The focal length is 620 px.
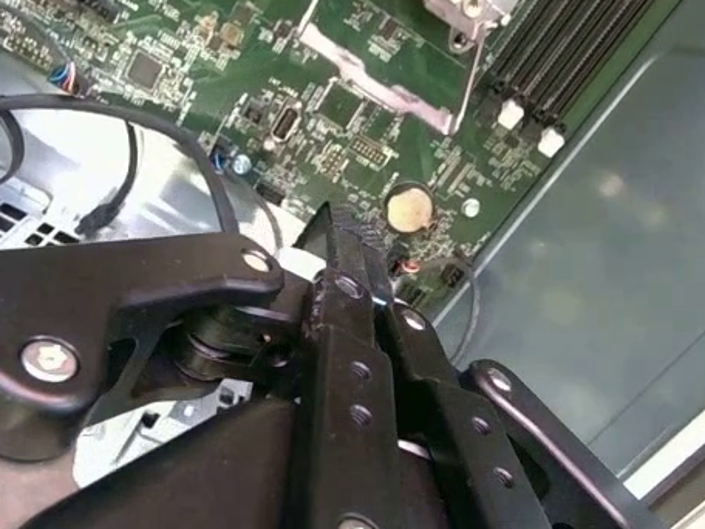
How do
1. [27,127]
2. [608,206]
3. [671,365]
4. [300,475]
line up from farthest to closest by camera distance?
[27,127]
[608,206]
[671,365]
[300,475]

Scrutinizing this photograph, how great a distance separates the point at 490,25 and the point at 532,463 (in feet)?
0.592

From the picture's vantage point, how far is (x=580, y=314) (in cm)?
20.7

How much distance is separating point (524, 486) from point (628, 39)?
0.216 metres

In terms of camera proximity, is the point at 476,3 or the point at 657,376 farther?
the point at 476,3

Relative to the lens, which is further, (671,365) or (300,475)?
(671,365)

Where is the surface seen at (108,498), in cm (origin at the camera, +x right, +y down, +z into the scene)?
(-2.6, 2.5, 6.2)

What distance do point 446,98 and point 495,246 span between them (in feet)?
0.226

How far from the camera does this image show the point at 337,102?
25.2 cm

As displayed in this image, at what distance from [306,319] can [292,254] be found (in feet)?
0.111

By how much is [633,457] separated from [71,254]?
138 mm

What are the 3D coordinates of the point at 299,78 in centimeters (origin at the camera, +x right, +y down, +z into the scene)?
(-2.2, -7.5, 24.6)

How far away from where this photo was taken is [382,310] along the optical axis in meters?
0.139

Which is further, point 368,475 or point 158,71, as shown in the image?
point 158,71

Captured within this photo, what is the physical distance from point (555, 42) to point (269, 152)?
12.0 centimetres

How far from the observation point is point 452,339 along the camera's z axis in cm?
27.1

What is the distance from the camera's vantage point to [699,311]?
0.544 feet

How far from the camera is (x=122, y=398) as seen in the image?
0.097m

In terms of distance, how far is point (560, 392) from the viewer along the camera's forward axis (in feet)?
0.639

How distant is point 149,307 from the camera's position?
91mm

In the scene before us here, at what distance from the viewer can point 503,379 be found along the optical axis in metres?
0.126

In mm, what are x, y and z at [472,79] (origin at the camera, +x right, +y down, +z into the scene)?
(47, -74, 251)

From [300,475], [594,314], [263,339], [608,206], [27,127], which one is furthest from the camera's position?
[27,127]
